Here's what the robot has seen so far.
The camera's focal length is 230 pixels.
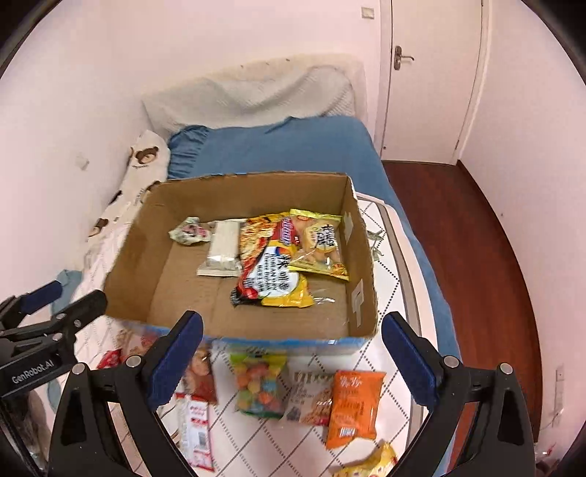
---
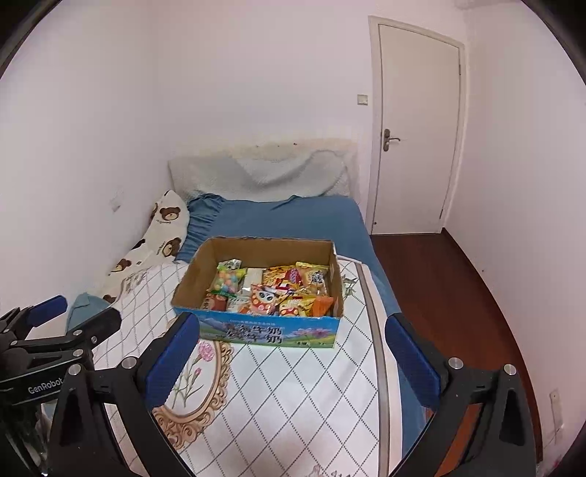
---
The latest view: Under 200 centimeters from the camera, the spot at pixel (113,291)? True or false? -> True
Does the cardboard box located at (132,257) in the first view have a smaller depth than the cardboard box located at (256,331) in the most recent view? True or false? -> True
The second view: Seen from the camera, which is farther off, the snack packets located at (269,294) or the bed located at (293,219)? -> The bed
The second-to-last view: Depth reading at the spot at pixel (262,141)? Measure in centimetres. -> Around 114.7 centimeters
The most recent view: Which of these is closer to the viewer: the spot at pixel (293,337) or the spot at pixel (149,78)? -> The spot at pixel (293,337)
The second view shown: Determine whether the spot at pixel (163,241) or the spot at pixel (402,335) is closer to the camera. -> The spot at pixel (402,335)
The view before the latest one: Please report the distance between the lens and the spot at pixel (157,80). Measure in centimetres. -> Around 100.1 centimeters
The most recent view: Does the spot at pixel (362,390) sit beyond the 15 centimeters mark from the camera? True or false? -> True
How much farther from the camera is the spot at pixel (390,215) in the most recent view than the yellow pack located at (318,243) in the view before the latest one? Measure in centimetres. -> 148.3 centimeters
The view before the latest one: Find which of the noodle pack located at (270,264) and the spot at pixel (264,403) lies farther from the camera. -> The noodle pack located at (270,264)
